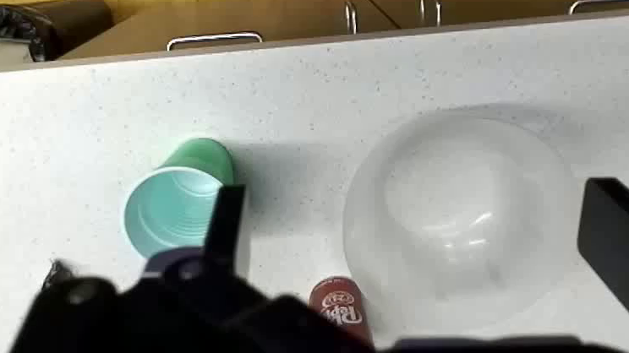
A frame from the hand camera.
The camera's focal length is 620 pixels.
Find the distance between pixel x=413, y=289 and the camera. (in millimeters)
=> 585 millimeters
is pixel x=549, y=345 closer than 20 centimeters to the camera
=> yes
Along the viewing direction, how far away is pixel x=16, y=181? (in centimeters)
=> 58.1 centimeters
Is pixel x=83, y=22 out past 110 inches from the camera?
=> no
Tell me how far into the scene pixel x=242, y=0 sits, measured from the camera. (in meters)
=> 1.280 meters
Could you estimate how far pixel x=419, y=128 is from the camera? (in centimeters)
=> 53.9 centimeters
